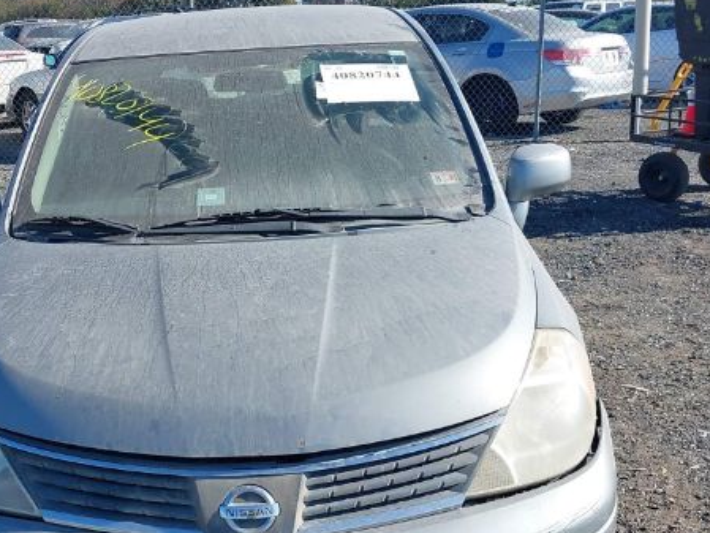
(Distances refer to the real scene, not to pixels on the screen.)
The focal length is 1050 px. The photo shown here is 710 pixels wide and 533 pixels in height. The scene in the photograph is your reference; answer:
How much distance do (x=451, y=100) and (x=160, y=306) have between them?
5.36 ft

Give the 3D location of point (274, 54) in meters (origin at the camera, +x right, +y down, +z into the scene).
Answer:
(-0.32, -0.82, 4.12)

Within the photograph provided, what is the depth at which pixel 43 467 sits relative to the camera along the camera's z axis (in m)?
2.48

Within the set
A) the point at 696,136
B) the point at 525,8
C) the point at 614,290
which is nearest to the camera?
the point at 614,290

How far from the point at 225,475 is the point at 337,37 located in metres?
2.30

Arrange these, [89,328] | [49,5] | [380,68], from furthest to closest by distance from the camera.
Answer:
[49,5]
[380,68]
[89,328]

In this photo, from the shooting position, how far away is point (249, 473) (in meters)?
2.42

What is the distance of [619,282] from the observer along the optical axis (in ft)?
23.4

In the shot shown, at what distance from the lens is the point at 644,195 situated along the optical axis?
9868mm

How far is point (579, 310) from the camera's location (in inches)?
256

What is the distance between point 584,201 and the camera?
982 cm

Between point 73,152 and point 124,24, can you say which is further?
point 124,24

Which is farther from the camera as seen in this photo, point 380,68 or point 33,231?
point 380,68

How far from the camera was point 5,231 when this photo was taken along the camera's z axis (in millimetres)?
3489

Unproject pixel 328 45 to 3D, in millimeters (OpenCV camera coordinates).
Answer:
(-111, -855, 4160)

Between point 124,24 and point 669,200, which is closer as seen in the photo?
point 124,24

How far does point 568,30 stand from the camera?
13.5 m

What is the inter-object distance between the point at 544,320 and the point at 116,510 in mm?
1323

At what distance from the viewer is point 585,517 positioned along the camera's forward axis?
2630mm

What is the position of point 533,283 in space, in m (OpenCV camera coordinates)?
(0.52, 0.06, 3.19)

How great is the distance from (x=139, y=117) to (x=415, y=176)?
41.3 inches

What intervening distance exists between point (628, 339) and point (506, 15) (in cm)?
879

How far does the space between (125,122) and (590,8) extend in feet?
80.6
